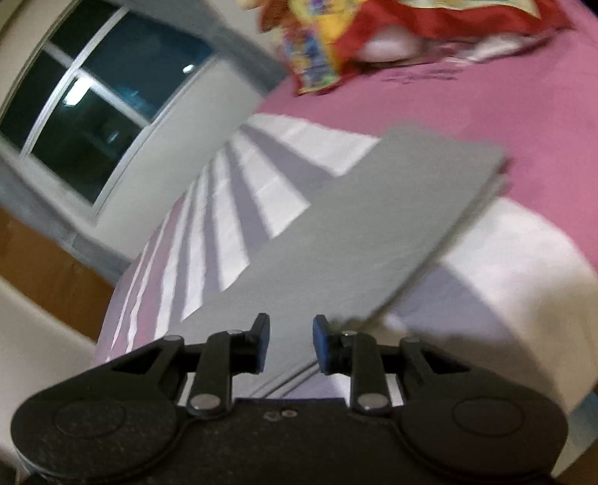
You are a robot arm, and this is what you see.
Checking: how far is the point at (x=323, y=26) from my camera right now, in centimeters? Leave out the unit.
45.2
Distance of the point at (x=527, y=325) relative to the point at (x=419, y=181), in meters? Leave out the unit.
0.138
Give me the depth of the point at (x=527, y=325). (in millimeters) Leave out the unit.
110
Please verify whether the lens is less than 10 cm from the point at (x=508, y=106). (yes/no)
No.
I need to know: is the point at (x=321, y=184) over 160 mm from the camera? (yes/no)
Yes.
